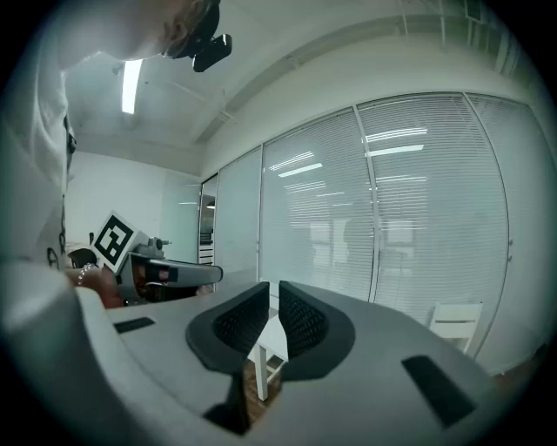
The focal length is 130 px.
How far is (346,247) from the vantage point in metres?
0.889

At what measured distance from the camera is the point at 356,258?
0.841m

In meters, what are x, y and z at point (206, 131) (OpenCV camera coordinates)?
(-1.692, -2.092, 2.493)

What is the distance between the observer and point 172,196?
2.321 m

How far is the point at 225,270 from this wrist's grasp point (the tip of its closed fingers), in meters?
2.011

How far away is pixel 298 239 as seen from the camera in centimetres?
113.5

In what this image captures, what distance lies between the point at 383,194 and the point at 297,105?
53.58 inches

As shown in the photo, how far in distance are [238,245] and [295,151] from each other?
1.313 meters

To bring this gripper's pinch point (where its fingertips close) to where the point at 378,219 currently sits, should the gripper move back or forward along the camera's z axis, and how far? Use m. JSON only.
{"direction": "forward", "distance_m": 0.646}

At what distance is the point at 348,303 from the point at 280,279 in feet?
4.139

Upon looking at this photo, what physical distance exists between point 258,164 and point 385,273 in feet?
5.429

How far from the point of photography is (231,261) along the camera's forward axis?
1.746 meters

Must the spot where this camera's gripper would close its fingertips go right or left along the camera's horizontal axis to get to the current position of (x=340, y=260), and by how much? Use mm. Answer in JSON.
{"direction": "right", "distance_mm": 467}

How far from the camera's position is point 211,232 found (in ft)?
8.935

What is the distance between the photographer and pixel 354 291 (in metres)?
0.816

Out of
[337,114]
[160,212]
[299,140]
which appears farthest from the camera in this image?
[160,212]

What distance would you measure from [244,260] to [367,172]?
1545mm

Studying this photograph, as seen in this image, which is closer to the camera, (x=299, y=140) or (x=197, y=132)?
(x=299, y=140)

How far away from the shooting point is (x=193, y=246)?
8.817ft

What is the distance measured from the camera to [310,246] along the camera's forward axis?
41.91 inches

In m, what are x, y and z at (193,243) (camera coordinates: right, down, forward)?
(-1.962, 0.525, 2.687)

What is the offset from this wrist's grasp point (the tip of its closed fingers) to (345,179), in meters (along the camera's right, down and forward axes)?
(0.513, -0.373, 0.817)

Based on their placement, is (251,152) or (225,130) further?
(225,130)

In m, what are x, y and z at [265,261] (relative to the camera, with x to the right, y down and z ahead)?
(-0.150, 0.438, 1.356)

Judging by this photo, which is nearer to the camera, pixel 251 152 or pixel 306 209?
pixel 306 209

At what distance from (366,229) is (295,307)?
94.4 centimetres

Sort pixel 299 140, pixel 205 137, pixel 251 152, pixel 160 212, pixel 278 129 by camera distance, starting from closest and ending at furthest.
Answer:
pixel 299 140
pixel 278 129
pixel 251 152
pixel 160 212
pixel 205 137
